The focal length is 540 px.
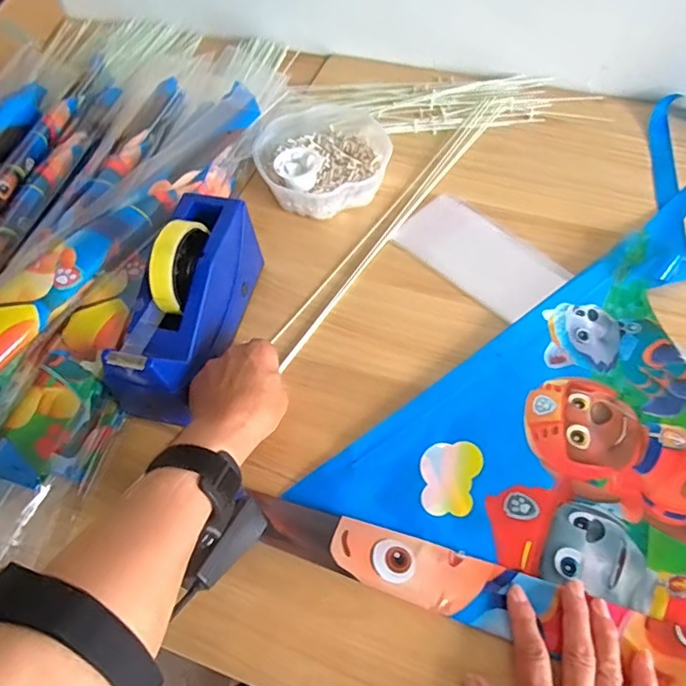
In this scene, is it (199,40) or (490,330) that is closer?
(490,330)

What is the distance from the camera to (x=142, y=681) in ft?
0.889

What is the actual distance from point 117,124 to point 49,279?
283 millimetres

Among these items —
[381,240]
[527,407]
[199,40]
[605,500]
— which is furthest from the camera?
[199,40]

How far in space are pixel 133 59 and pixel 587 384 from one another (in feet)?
2.613

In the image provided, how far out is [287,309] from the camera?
1.830 feet

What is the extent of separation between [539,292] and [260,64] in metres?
0.533

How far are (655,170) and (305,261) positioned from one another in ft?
1.417

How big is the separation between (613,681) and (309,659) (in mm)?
204

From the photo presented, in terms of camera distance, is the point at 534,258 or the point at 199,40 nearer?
the point at 534,258

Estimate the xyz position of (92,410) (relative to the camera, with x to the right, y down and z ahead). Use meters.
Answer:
(-0.217, 0.059, 0.466)

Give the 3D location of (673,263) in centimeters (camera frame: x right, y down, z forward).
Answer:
(32.5, -7.8, 52.7)

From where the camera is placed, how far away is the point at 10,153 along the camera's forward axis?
2.090 ft

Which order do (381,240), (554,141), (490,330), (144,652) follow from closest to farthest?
(144,652) → (490,330) → (381,240) → (554,141)

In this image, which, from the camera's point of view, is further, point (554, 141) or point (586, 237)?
point (554, 141)

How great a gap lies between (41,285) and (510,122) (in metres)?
0.586

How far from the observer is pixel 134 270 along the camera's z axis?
50.9cm

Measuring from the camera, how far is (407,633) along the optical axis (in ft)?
1.270

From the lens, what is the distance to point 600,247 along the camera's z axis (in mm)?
570

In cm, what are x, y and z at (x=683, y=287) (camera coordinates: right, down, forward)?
(34.3, -5.6, 54.0)

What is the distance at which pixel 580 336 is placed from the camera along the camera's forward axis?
0.515 meters

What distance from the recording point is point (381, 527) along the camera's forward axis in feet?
1.398

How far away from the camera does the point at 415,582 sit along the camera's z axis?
39.9 cm
